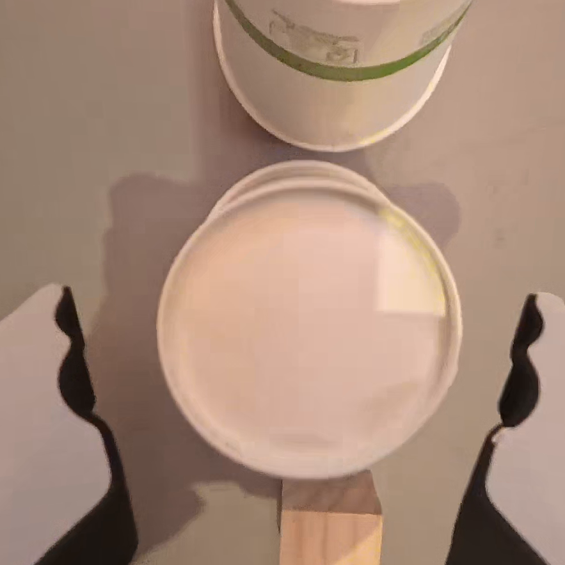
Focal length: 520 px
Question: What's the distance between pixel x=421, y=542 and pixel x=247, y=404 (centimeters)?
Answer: My estimate is 16.7cm.

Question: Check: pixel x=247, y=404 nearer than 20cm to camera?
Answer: Yep

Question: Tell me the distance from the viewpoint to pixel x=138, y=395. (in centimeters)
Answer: Somewhere near 22.3cm.

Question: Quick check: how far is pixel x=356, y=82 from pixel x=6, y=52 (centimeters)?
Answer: That's roughly 14.7cm.

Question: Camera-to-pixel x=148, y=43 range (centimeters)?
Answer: It's about 20.6cm away.

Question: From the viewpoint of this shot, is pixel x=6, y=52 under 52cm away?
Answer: Yep

